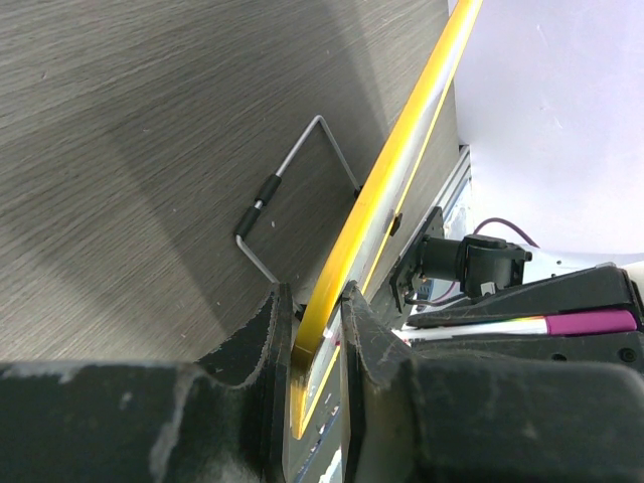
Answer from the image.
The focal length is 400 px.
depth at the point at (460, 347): 23.6 centimeters
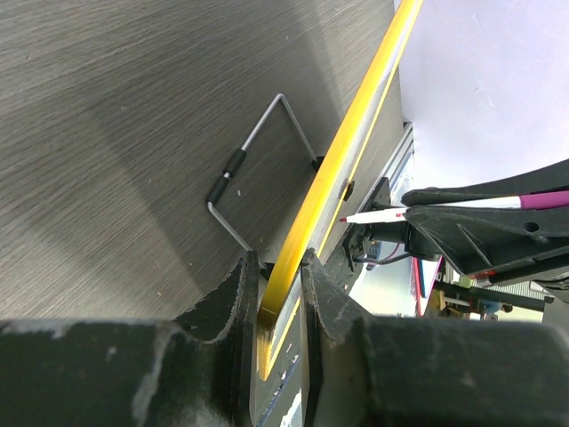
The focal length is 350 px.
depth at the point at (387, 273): 75.3 centimeters
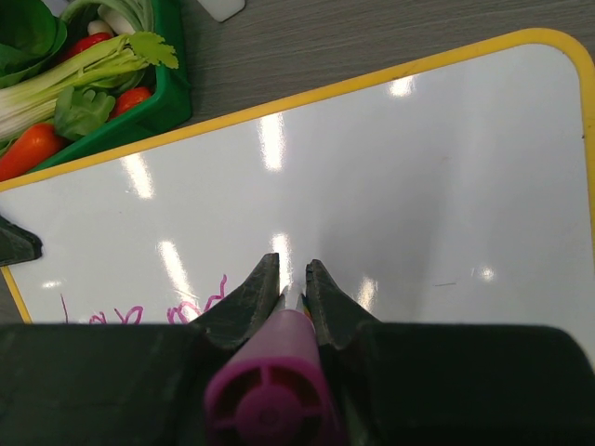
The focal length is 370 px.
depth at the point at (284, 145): 18.4 centimeters
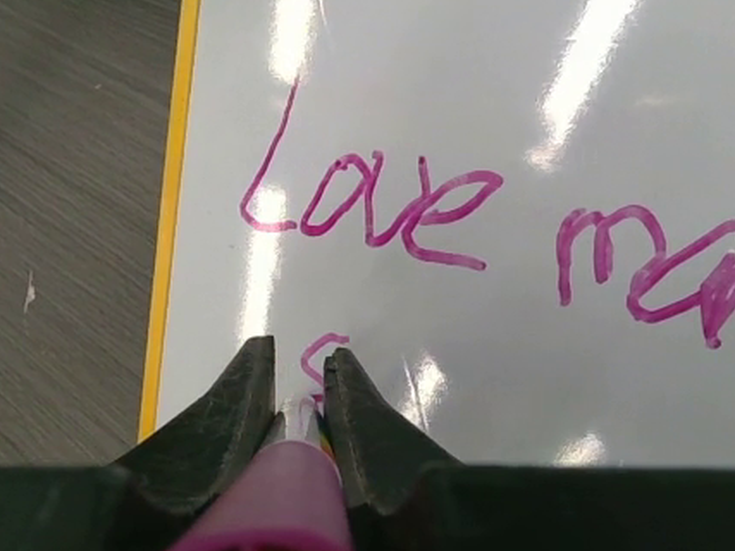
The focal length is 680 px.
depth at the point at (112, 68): 37.6 centimeters
